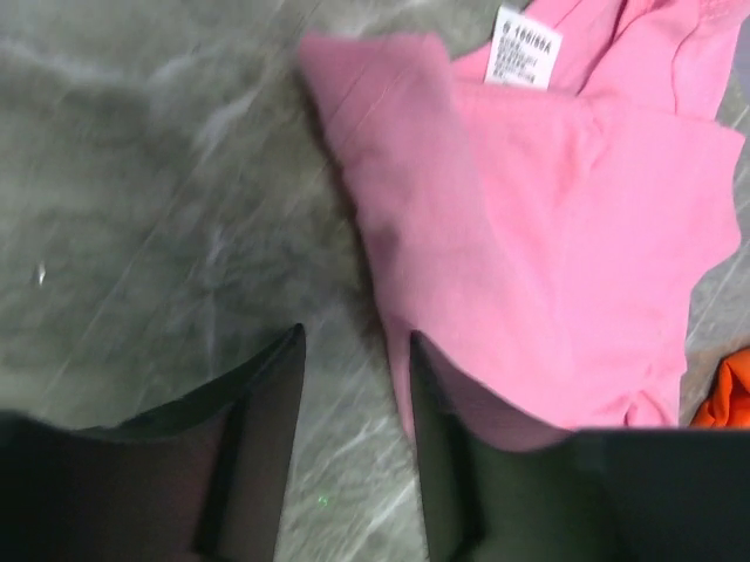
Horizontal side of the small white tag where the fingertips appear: left
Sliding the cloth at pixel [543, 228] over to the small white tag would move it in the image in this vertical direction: up.
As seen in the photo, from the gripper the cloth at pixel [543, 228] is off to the right.
